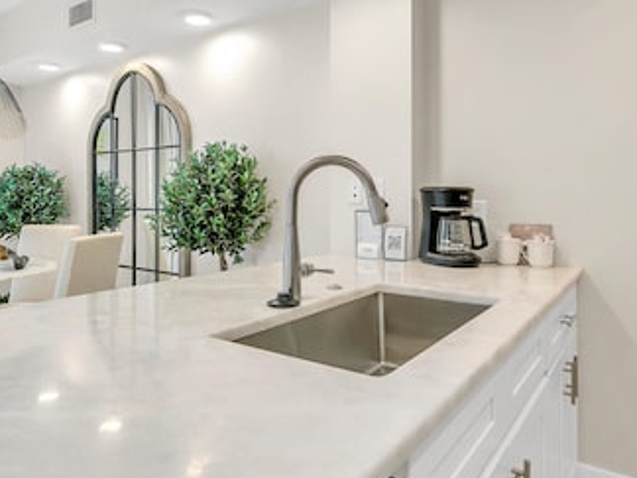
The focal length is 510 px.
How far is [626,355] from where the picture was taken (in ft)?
6.27

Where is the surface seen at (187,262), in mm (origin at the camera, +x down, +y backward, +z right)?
(147, -3343, -852)

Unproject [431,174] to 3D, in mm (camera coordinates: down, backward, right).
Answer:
(-302, -2316, 520)

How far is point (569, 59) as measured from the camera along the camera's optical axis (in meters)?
1.96

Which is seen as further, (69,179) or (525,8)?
(69,179)

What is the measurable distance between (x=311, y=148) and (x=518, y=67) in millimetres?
1183

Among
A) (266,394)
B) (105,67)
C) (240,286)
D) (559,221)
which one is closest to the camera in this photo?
(266,394)

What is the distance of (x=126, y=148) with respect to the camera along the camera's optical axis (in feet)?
12.4

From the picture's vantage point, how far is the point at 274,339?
1.27m

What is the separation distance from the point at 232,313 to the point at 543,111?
5.03ft

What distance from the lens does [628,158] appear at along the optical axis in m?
1.86

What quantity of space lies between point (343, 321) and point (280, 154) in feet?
5.42

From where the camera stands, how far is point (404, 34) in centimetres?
218

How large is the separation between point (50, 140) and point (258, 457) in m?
4.54

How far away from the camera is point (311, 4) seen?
2.79 metres

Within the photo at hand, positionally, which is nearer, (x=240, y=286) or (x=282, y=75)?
(x=240, y=286)

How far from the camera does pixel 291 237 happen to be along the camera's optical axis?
51.7 inches

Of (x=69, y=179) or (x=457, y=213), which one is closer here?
(x=457, y=213)

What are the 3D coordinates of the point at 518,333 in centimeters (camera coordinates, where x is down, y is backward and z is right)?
(19, -107, 42)

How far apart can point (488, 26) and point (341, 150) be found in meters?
0.83

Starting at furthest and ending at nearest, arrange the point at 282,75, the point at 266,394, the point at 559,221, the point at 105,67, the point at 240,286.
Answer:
1. the point at 105,67
2. the point at 282,75
3. the point at 559,221
4. the point at 240,286
5. the point at 266,394

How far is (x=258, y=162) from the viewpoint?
3.06m

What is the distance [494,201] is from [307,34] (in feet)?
4.73
